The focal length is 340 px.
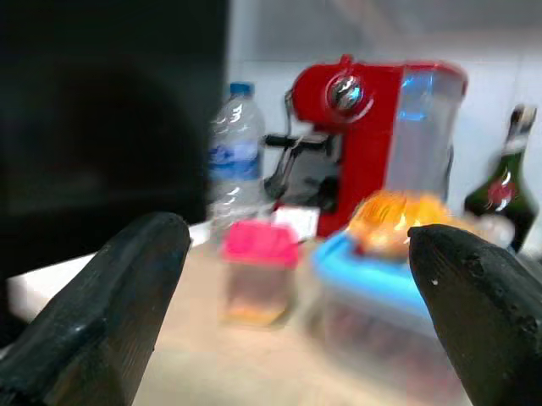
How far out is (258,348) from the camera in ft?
0.79

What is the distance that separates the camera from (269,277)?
0.820 feet

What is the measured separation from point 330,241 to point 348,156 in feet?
0.95

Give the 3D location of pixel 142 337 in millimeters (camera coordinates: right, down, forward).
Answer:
(-27, 29, 71)

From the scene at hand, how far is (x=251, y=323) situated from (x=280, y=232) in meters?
0.08

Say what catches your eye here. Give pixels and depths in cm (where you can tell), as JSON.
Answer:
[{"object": "red coffee machine", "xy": [372, 127], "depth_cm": 48.3}, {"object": "water bottle", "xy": [233, 151]}, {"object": "dark bottle", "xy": [500, 190], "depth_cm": 51.3}, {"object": "pink-lidded tub", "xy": [259, 271], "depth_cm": 24.9}]

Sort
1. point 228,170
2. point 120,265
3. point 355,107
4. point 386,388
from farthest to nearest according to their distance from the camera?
point 355,107 > point 228,170 > point 386,388 > point 120,265

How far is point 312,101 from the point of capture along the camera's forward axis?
1.675ft

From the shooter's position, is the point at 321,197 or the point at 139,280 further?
the point at 321,197

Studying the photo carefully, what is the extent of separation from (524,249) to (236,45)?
720 mm

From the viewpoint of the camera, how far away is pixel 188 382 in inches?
8.22

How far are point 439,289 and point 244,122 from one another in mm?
329

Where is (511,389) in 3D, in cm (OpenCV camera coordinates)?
(4.4, 3.5, 6.2)

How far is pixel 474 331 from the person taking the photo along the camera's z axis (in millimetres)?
71

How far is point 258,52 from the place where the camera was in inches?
31.62

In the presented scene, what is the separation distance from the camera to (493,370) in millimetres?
66

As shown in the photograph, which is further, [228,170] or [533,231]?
[533,231]

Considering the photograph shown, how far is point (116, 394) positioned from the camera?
0.06 metres
